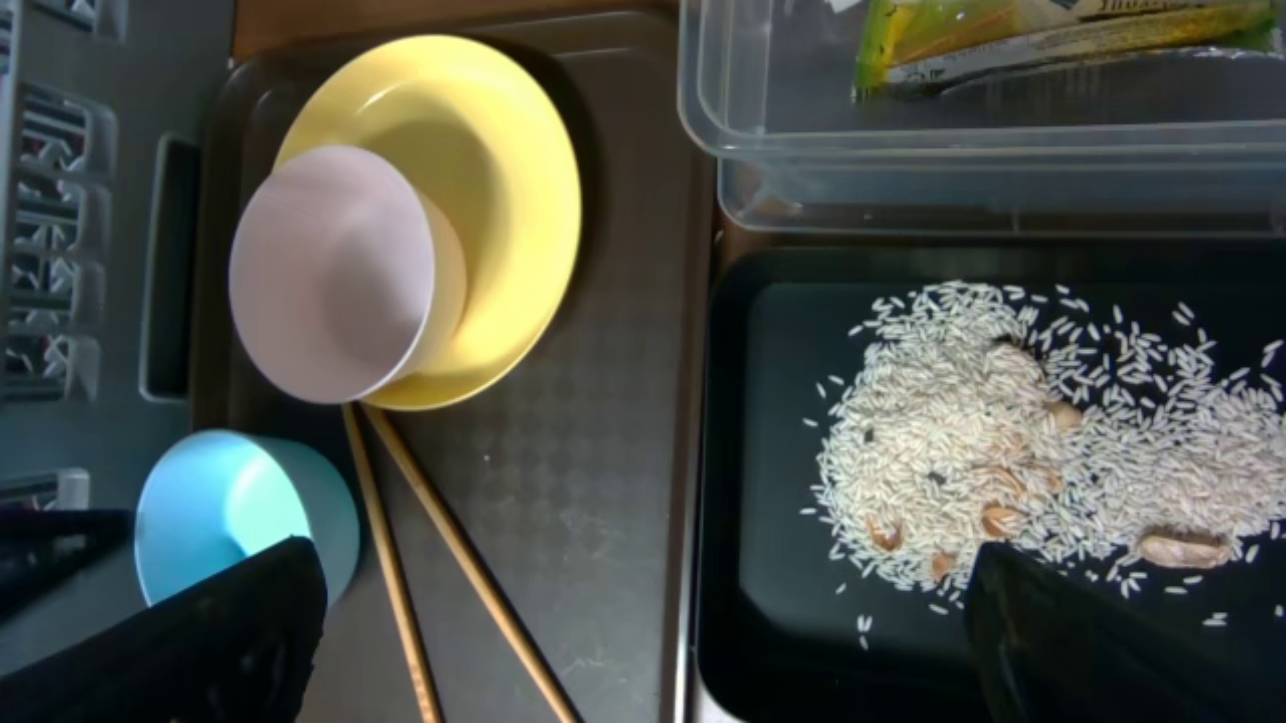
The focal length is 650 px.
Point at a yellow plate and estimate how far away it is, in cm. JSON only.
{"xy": [431, 101], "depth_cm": 33.6}
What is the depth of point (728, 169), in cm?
28.9
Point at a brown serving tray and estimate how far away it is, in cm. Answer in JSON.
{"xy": [559, 454], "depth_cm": 31.8}
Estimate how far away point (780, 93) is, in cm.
27.9
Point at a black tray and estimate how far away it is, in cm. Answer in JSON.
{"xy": [788, 671], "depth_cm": 28.2}
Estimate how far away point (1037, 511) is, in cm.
25.5
